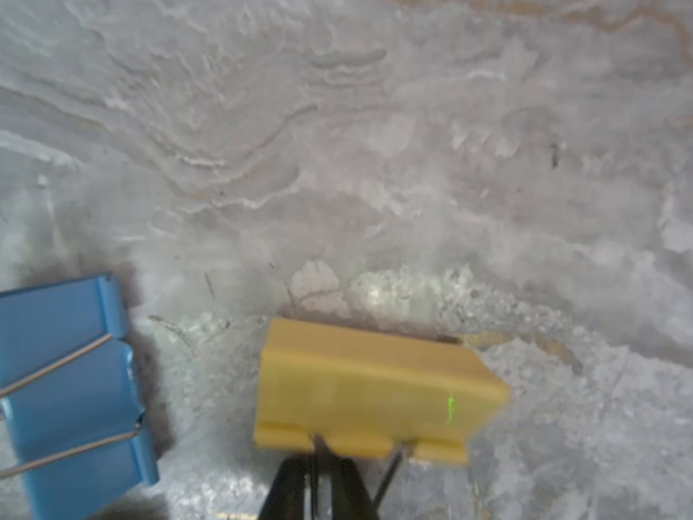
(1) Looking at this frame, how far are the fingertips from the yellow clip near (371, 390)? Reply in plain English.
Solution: About 3.6 cm straight-line.
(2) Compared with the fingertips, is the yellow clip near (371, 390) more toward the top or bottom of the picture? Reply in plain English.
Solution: The yellow clip near (371, 390) is nearer the top of the picture than the fingertips.
